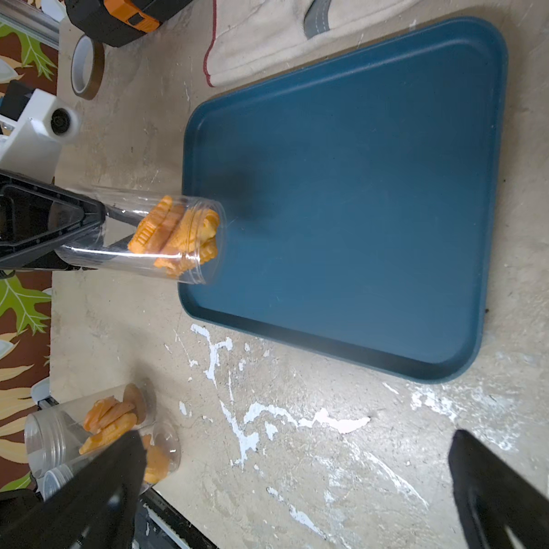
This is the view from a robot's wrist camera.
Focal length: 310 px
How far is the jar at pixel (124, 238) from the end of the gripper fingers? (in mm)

around 199 mm

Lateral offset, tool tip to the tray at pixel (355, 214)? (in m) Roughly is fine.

right: 0.05 m

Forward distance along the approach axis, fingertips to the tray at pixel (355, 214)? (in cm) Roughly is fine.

around 18 cm

